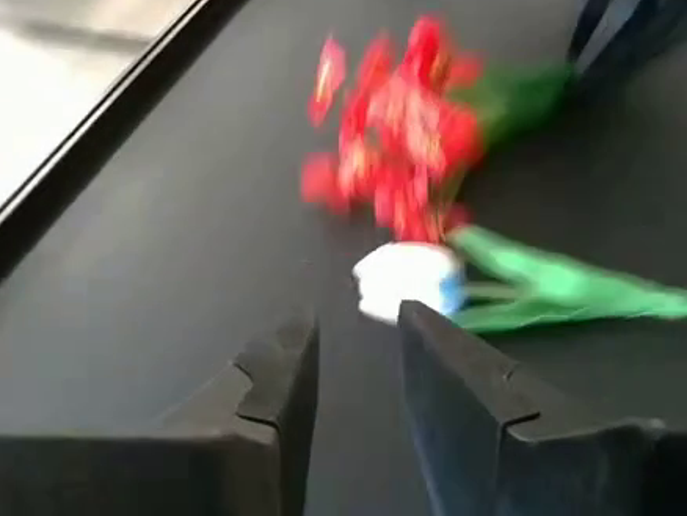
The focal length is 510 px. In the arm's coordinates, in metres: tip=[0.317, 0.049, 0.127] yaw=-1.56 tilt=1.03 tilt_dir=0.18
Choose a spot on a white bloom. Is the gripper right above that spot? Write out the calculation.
White bloom: pixel (408, 278)
Going straight down, the gripper lands at: (426, 469)
Error right in the picture: about 0.004 m
Error up in the picture: about 0.078 m
Picture right, in the arm's axes = (cos(yaw), sin(yaw)) = (cos(-1.56), sin(-1.56)) = (0.011, -1.000)
Picture up, in the arm's axes = (-sin(yaw), cos(yaw)) = (1.000, 0.011)
Move = error right * picture right + error up * picture up = 0.004 * (0.011, -1.000) + 0.078 * (1.000, 0.011) = (0.078, -0.003) m
Goal = tip + move = (0.317, 0.049) + (0.078, -0.003) = (0.395, 0.046) m
Distance to move = sqrt(0.078^2 + (-0.003)^2) = 0.078 m
Lined up (within 0.02 m)? 0.078 >= 0.02, so no
